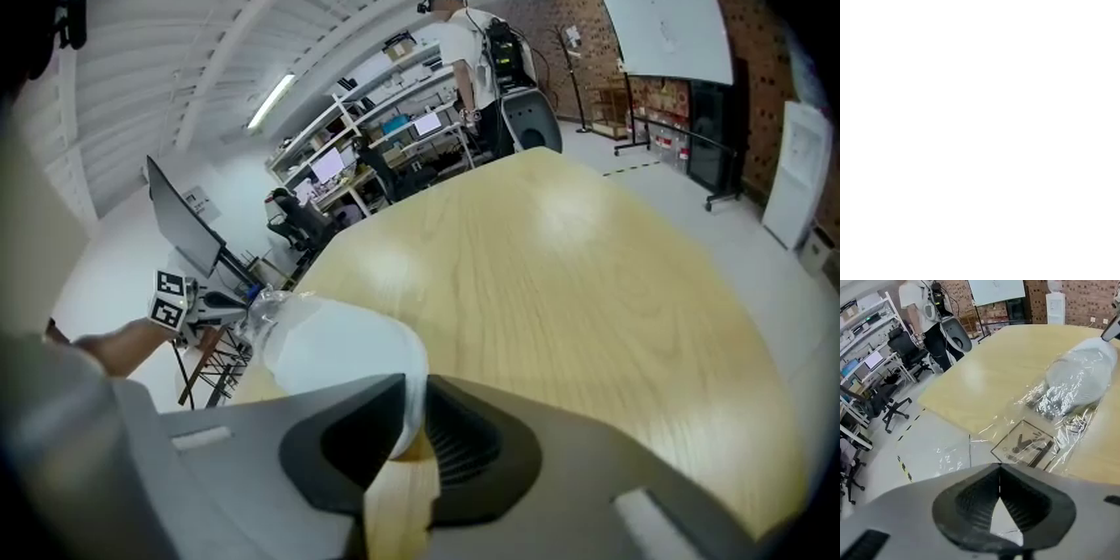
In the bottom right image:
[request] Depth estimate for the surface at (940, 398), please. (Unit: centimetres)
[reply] Depth: 30.2 centimetres.
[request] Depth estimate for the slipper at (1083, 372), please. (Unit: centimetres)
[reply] Depth: 16.1 centimetres.
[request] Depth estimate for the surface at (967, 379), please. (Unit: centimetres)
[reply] Depth: 31.3 centimetres.
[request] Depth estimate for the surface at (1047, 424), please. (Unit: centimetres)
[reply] Depth: 16.4 centimetres.
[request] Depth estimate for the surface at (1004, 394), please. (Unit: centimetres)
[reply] Depth: 23.1 centimetres.
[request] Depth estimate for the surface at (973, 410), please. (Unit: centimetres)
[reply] Depth: 23.8 centimetres.
